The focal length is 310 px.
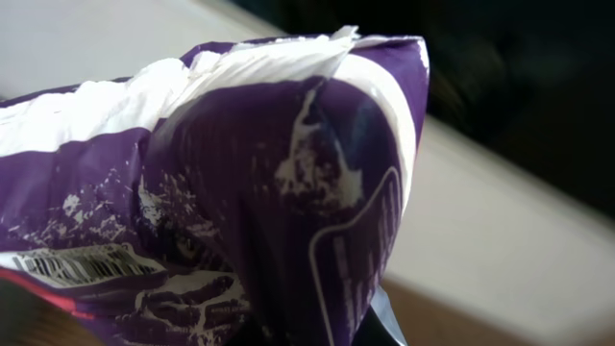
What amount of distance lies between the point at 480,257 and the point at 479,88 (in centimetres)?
37.6

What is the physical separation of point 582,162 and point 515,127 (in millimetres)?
171

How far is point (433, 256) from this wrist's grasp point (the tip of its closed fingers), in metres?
0.70

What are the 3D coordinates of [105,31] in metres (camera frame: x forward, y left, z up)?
(0.507, 0.336, 0.234)

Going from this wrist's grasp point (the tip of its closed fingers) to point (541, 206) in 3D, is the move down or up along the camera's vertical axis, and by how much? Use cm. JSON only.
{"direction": "down", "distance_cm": 3.1}

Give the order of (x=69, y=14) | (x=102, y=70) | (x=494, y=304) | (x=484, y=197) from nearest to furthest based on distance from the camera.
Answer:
(x=69, y=14) → (x=102, y=70) → (x=484, y=197) → (x=494, y=304)

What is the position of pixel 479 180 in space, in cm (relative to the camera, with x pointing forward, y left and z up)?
(58.5, -31.9, -1.2)

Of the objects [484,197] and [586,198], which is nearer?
[484,197]

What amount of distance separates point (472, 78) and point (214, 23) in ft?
1.47

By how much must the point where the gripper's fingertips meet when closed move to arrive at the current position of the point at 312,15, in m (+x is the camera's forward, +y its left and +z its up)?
(0.427, -0.006, 0.299)

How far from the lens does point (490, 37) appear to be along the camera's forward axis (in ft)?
1.69

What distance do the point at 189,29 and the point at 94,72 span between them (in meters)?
0.21

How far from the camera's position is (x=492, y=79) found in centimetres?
55.1

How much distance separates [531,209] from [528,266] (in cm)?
17.7

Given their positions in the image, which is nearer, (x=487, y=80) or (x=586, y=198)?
(x=487, y=80)

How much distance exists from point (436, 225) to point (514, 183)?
0.17 m

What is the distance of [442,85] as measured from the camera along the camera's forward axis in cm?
56.4

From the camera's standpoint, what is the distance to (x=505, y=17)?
50.0 centimetres

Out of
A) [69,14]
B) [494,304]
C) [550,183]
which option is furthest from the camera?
[494,304]

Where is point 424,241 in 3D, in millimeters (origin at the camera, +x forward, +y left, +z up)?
(691, -254, -151)

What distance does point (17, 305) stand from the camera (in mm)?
399

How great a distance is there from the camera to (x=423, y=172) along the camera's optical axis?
23.09 inches

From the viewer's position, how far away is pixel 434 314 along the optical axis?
79.8 cm

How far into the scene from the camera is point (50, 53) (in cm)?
53.9

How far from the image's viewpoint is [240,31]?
19.37 inches

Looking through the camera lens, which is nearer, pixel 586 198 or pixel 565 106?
pixel 565 106

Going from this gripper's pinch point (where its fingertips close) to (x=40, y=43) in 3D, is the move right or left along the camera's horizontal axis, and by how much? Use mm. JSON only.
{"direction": "left", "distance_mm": 461}
